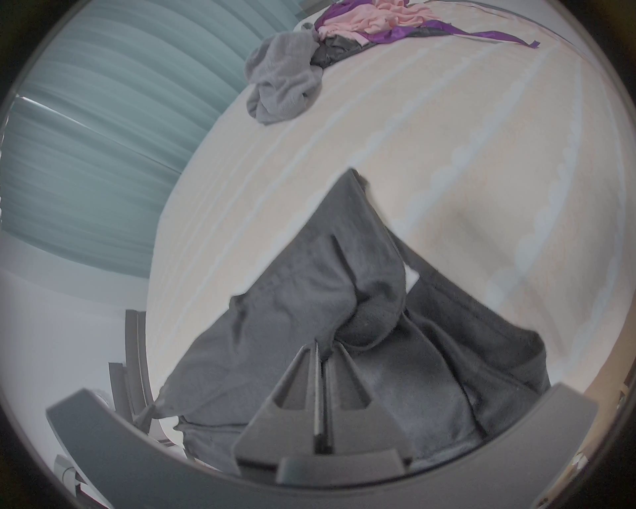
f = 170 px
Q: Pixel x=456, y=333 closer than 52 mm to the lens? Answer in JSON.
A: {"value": false}
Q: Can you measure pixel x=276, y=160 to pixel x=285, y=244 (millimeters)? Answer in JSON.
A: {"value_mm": 140}
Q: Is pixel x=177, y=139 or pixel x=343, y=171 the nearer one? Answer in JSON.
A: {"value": "pixel x=343, y=171"}
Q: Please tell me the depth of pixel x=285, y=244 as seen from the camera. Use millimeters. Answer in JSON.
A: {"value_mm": 169}
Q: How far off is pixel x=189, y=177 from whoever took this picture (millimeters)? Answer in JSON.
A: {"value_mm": 641}
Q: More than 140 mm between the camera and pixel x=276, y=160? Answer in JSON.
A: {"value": true}
